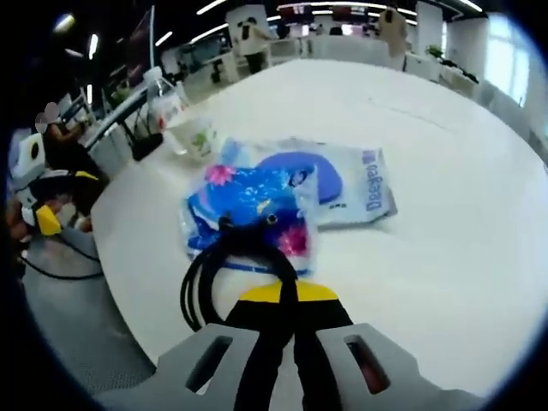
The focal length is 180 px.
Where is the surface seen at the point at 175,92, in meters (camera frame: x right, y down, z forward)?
(-0.183, -0.187, 0.233)

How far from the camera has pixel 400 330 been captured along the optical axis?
0.095 meters

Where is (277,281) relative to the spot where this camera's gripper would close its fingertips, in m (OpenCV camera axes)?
(-0.014, 0.012, 0.016)

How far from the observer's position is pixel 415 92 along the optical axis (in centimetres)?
38.0

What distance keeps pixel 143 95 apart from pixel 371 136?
50.1 cm

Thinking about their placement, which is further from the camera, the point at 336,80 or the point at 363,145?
the point at 336,80

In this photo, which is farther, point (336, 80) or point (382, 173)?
point (336, 80)

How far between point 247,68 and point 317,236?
3801 millimetres

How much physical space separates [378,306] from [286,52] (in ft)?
9.469

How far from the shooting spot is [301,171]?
17.9 cm

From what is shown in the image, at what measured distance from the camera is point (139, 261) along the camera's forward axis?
0.171 m

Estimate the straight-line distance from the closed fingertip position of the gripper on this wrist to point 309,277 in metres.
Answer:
0.020

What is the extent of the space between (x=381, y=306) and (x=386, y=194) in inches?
3.97

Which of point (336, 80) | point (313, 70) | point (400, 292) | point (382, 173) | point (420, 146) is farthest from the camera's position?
point (313, 70)

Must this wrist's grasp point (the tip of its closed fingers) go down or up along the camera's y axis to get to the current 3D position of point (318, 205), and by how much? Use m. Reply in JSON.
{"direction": "up", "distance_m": 0.051}

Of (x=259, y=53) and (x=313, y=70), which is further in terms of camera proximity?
(x=259, y=53)

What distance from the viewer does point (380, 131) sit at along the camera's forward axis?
253mm

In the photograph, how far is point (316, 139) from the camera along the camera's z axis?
0.256 metres

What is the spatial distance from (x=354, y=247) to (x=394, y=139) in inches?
7.82

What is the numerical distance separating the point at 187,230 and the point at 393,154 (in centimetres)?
27.6

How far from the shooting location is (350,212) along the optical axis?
0.162 m

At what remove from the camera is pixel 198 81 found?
138.96 inches

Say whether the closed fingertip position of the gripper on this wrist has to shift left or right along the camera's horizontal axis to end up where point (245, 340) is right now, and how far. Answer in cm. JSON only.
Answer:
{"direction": "left", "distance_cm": 2.4}

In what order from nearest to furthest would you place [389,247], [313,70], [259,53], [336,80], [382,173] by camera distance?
[389,247] → [382,173] → [336,80] → [313,70] → [259,53]

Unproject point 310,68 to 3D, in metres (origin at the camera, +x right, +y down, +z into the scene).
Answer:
(0.120, -0.546, 0.599)

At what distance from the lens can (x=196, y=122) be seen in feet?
0.691

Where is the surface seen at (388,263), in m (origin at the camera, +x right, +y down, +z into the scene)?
(0.094, 0.055, 0.134)
